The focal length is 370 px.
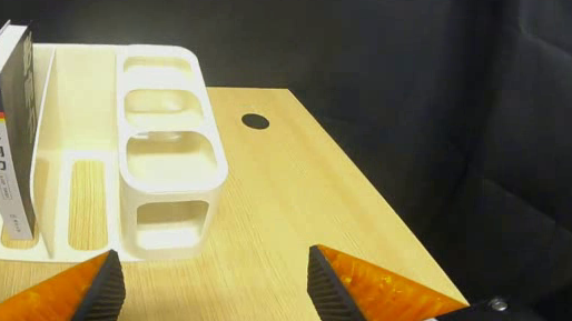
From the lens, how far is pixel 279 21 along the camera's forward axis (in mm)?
682

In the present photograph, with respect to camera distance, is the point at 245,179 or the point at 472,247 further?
the point at 472,247

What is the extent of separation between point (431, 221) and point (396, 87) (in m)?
0.446

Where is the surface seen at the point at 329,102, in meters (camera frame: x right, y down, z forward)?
(0.121, -0.171, 0.943)

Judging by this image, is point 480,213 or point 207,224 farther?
point 480,213

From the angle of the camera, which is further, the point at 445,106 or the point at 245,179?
the point at 445,106

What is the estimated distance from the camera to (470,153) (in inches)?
33.45

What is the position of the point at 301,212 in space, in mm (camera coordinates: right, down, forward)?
(24, 87, 523)

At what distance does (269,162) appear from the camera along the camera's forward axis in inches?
23.65

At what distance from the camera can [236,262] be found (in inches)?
16.34

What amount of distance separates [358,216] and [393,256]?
0.095 meters

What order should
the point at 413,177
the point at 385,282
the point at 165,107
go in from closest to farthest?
the point at 385,282
the point at 165,107
the point at 413,177

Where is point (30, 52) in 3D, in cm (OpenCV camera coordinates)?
(-28.4, -13.2, 30.9)

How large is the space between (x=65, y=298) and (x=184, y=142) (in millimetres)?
278

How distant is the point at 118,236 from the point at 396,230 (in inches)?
16.00

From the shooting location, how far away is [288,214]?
51.3 centimetres

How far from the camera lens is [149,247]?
1.200ft

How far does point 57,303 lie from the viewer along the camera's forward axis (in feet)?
0.310

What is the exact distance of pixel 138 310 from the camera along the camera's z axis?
317 mm

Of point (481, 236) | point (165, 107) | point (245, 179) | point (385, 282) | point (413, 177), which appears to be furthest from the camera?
point (413, 177)

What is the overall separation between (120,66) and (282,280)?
35.2 cm

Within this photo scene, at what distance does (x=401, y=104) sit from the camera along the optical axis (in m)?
0.998

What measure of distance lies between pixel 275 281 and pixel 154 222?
0.538 feet
